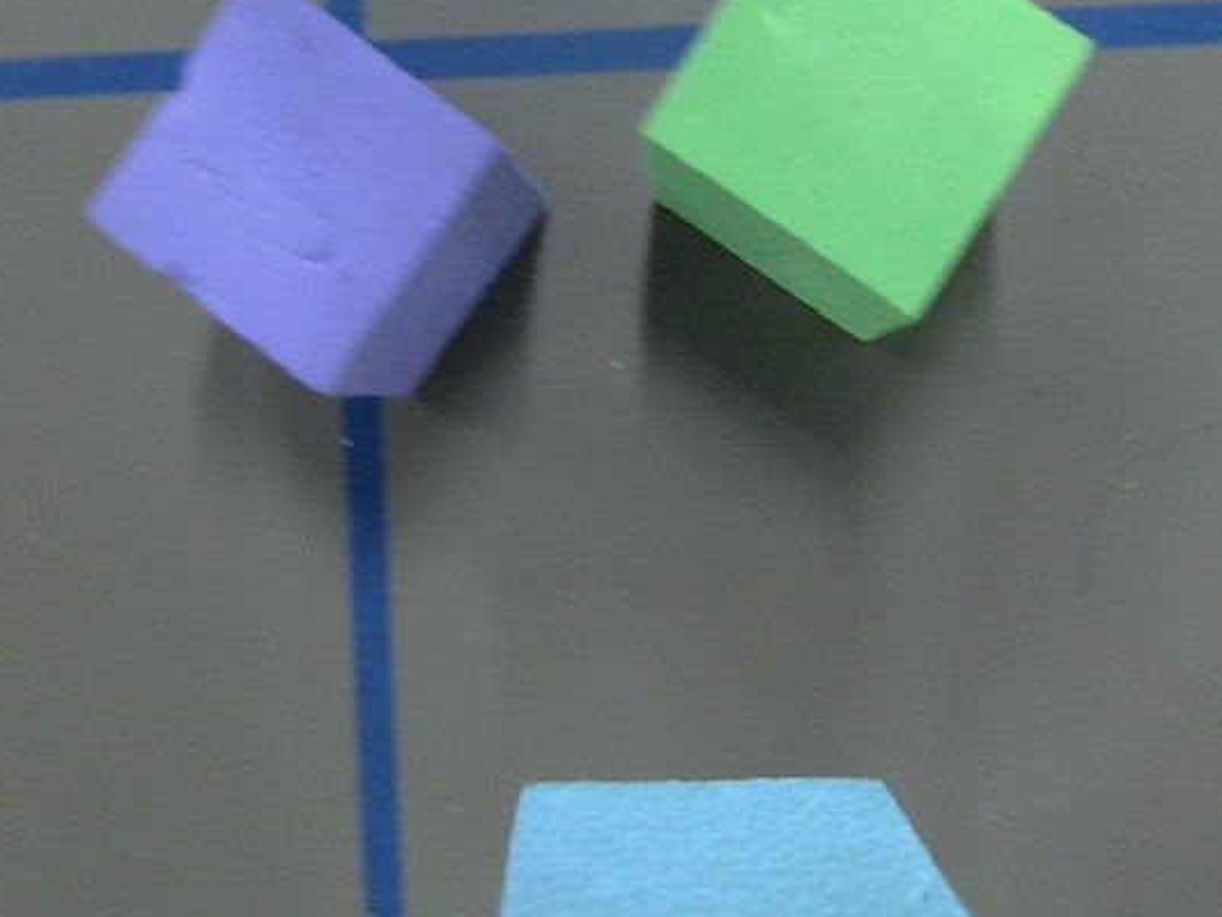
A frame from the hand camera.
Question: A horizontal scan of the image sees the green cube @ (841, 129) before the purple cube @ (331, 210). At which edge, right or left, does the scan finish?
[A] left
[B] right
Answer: A

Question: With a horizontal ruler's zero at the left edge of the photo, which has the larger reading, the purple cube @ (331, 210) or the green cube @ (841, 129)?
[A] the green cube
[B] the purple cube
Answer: A

